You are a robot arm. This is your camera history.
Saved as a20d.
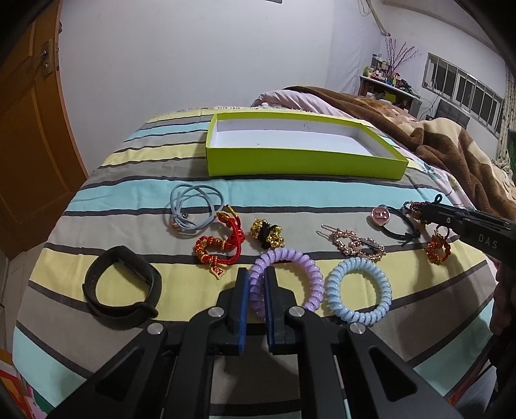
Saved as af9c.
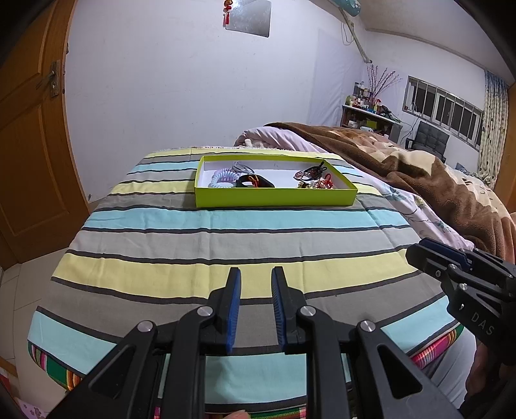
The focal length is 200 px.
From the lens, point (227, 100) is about 123.8 centimetres away.
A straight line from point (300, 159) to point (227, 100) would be 114.0 centimetres long.
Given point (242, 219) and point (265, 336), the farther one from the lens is point (242, 219).
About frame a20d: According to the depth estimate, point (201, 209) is 17.3 centimetres from the camera.
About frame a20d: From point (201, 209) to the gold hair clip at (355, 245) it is 13.8 centimetres.
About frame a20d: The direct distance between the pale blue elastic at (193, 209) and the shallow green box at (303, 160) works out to 12.4 centimetres.
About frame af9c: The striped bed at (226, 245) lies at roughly 23.6 centimetres from the camera.
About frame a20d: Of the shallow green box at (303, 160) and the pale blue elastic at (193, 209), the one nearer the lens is the pale blue elastic.
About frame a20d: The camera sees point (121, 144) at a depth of 28.9 centimetres.
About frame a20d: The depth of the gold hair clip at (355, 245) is 15.1 centimetres.
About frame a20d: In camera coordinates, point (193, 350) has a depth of 5.4 centimetres.
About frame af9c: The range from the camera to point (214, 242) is 23.7 centimetres.
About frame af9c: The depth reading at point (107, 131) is 86.4 centimetres.
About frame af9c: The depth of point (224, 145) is 144.6 centimetres.
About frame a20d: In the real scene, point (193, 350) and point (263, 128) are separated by 32.9 centimetres, point to point.
